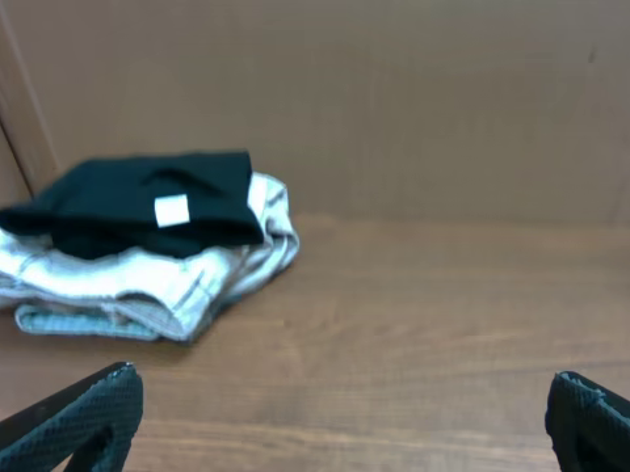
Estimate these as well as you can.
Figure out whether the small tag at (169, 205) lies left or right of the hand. Left.
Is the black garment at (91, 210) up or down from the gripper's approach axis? Move down.
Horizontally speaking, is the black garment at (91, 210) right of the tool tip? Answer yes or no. No.
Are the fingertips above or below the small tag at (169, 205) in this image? The fingertips appear below the small tag at (169, 205) in the image.
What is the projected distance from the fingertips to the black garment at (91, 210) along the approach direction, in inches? 9.6 in ahead.
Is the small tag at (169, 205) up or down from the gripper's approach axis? Shift down.
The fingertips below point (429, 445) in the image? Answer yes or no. No.
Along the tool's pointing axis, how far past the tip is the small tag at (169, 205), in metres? 0.272 m or so.
